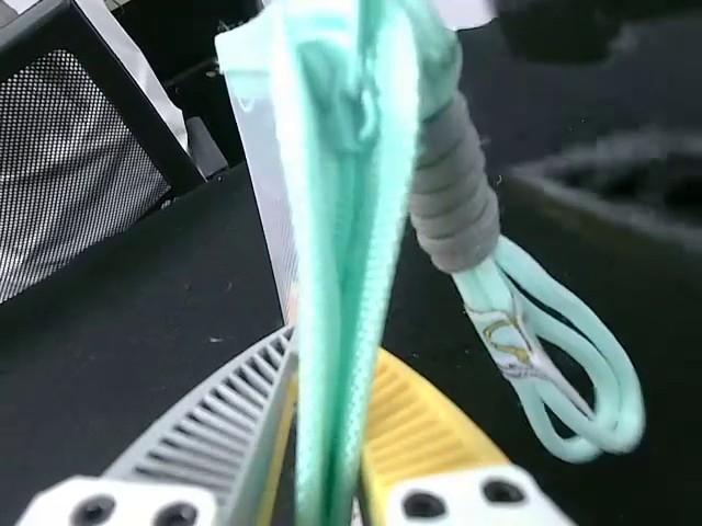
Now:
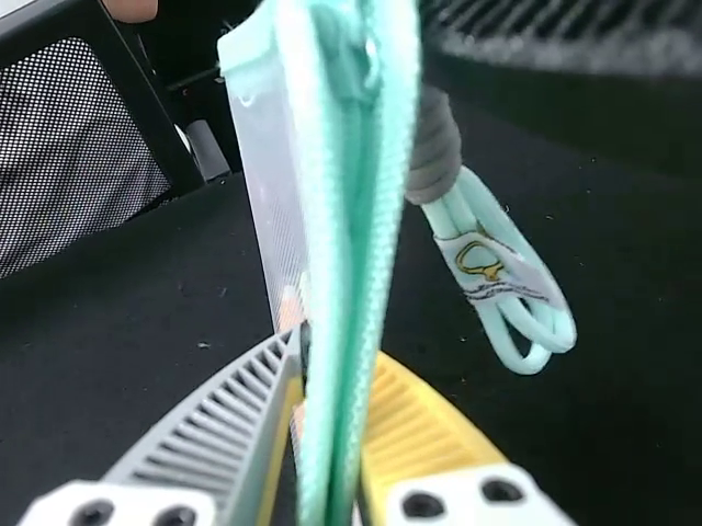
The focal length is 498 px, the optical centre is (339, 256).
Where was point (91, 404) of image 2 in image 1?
[112, 407]
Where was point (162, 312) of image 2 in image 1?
[172, 312]
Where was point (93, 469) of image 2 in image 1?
hidden
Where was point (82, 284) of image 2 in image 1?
[92, 292]
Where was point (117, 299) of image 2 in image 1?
[127, 303]
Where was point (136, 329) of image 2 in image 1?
[148, 330]
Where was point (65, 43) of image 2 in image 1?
[51, 56]
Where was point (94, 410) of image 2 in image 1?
[116, 412]
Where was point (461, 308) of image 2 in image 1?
hidden
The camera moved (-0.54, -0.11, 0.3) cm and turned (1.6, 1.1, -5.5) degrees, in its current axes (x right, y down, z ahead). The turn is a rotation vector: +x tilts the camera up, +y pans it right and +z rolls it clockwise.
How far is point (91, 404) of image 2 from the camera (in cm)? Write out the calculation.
Same point in image 1: (112, 407)
Lens distortion: small
With the camera's turn undone = (112, 407) rotated by (-1.6, -1.1, 5.5) degrees = (84, 400)
Disparity in x = 84 - 91 = -7 px, too small to triangulate
Depth ~ 27.4 cm
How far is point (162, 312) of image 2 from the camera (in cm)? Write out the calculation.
Same point in image 1: (172, 312)
Lens distortion: small
With the camera's turn undone = (172, 312) rotated by (-1.6, -1.1, 5.5) degrees = (155, 310)
Disparity in x = 155 - 162 = -7 px, too small to triangulate
Depth ~ 30.3 cm
